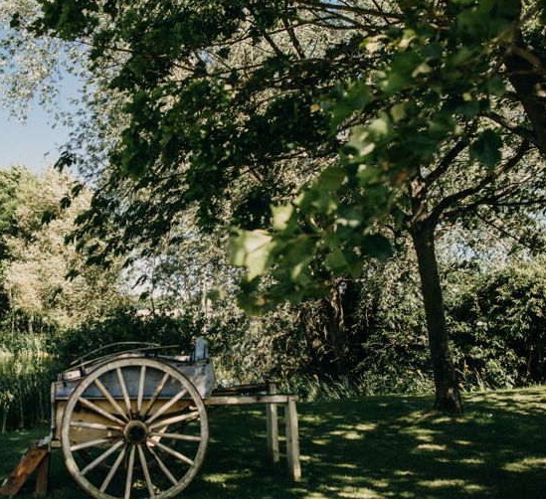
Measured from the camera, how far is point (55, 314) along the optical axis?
29.9m

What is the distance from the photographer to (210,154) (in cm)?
669

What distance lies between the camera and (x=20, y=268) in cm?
3574

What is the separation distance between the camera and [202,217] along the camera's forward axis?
24.1 feet

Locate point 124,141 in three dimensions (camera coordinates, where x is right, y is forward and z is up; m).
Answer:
(-1.44, 6.11, 1.05)

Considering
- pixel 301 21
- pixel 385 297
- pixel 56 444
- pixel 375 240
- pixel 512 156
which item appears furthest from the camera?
pixel 385 297

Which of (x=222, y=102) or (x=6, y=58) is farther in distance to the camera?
(x=6, y=58)

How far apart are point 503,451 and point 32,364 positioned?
1088 centimetres

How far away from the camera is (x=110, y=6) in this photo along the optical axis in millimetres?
7020

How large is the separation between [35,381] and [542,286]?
38.0 feet

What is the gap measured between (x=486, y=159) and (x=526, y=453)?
20.9 ft

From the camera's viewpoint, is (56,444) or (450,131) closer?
(450,131)

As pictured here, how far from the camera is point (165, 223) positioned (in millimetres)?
8854

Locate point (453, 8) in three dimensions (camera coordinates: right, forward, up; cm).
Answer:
(124, 439, 167)

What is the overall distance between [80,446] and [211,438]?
11.7 feet

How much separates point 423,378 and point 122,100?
377 inches

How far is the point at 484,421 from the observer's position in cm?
953

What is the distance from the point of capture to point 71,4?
5.98m

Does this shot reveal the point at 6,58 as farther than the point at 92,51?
Yes

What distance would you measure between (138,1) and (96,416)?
6.70 m

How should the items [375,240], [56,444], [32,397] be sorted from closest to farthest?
[375,240] < [56,444] < [32,397]

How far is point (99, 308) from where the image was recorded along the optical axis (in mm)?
27110

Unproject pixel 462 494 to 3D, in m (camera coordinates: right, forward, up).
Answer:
(1.87, 6.30, -2.41)
